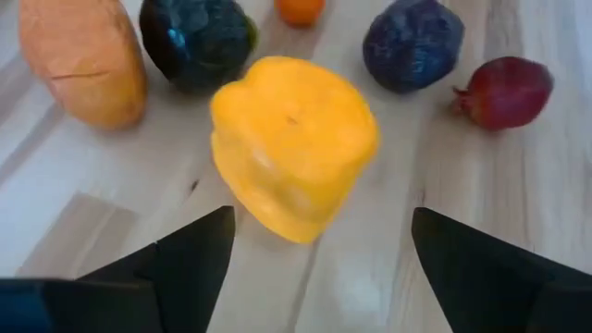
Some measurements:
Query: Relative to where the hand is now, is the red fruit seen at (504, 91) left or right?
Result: Right, no doubt.
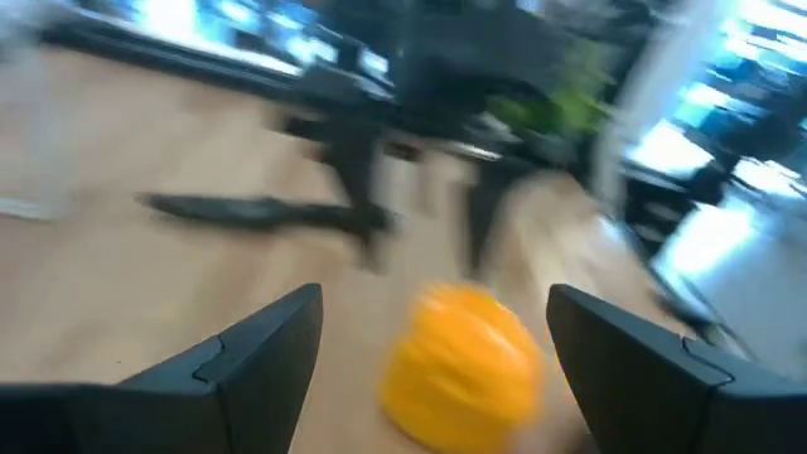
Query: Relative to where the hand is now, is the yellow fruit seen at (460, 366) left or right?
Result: Right, no doubt.
